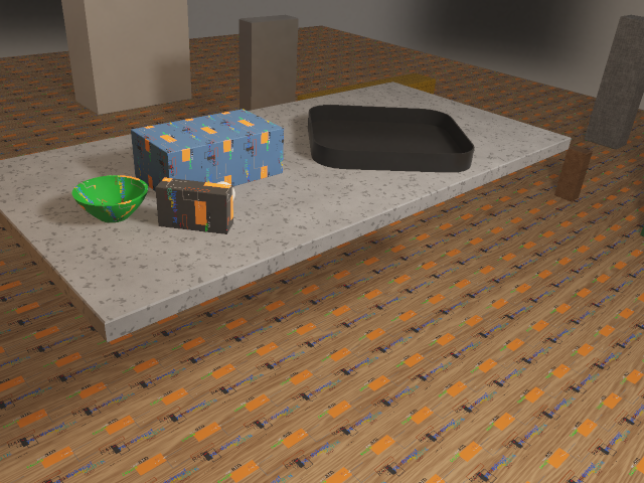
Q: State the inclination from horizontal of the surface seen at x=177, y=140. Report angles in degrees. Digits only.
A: 0
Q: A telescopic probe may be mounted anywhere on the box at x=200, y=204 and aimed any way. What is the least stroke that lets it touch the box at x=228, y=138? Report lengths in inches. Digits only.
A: 1.6
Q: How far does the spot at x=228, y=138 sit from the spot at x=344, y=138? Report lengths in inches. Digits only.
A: 13.6
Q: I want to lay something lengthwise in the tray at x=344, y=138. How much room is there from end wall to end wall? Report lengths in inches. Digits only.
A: 12.3
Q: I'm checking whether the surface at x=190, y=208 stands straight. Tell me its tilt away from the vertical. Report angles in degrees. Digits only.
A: 0
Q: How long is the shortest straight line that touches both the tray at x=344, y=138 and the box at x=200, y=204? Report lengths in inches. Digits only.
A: 11.2
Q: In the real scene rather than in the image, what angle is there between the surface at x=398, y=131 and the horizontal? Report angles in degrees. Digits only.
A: 0
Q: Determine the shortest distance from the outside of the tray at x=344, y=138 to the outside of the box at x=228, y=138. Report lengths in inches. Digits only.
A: 3.4
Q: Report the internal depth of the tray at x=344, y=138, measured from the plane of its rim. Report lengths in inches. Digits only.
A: 1.4
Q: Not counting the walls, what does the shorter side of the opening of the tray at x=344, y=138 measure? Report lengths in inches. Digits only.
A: 10.9
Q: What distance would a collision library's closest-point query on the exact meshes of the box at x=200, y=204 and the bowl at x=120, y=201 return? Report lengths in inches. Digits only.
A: 0.9
